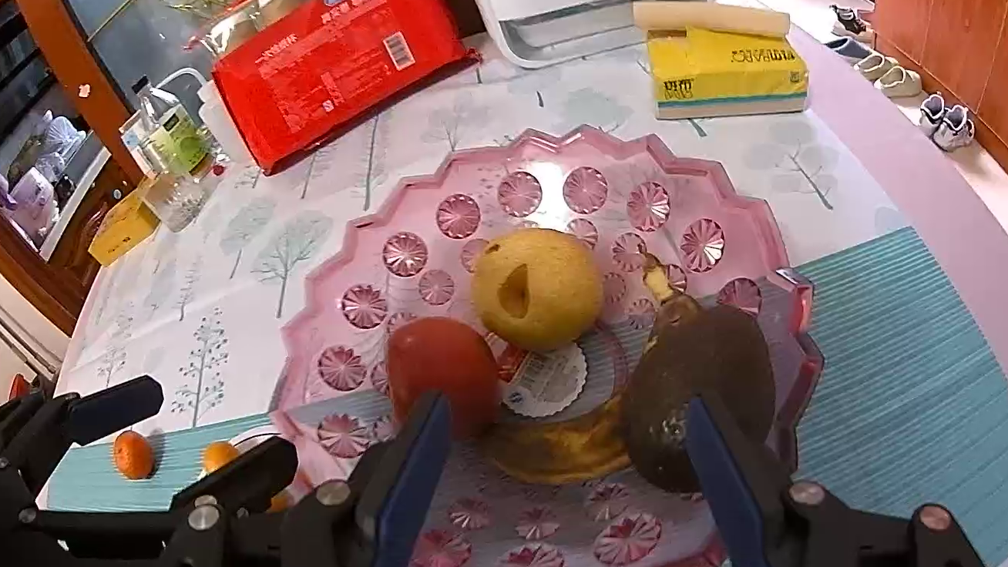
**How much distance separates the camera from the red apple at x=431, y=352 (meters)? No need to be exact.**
Approximately 0.21m.

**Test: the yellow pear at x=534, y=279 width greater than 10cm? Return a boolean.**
False

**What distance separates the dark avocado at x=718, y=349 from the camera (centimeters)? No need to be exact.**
Approximately 16cm.

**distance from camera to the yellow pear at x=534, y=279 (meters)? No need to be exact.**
Approximately 0.24m.

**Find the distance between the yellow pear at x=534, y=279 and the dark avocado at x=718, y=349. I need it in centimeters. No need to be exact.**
Approximately 11cm.

